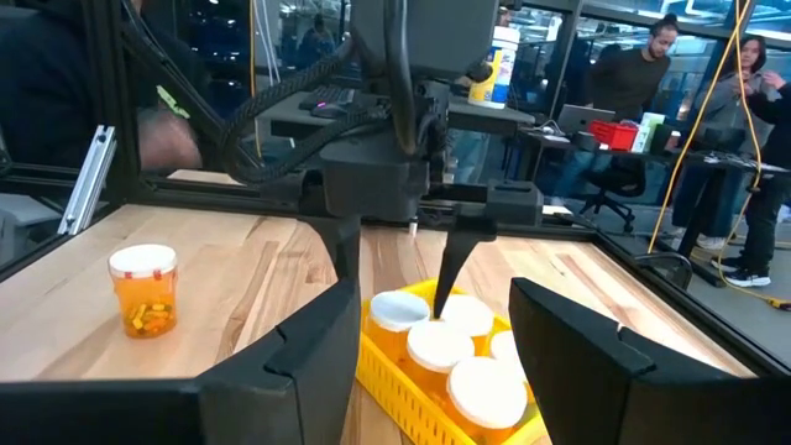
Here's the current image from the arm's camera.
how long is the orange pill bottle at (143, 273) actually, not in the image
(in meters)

I make the orange pill bottle at (143, 273) about 0.075 meters.

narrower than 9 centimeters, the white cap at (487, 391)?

yes

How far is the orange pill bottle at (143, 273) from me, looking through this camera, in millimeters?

304 millimeters from the camera.

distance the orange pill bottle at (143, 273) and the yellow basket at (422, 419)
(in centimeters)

About 23.3 centimeters.

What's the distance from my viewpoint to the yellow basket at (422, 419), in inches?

Estimated at 9.7 inches.

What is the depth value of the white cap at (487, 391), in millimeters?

Roughly 234 millimeters from the viewpoint.

